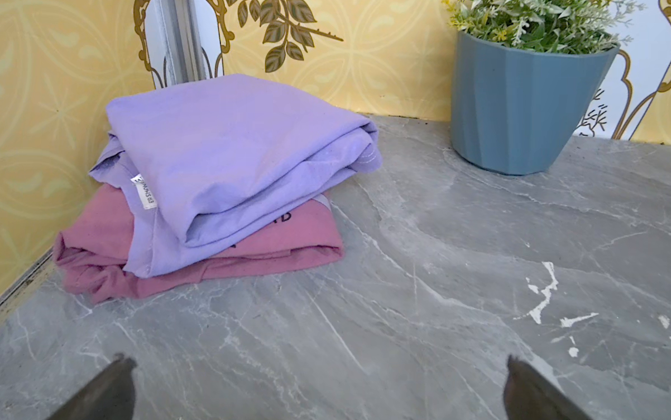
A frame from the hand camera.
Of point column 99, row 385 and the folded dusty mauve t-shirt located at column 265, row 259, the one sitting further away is the folded dusty mauve t-shirt located at column 265, row 259.
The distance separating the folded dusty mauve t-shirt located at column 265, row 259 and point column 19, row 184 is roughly 228 mm.
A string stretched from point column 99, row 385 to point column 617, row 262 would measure 353 mm.
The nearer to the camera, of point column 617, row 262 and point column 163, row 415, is point column 163, row 415.
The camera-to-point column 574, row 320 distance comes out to 270 mm.
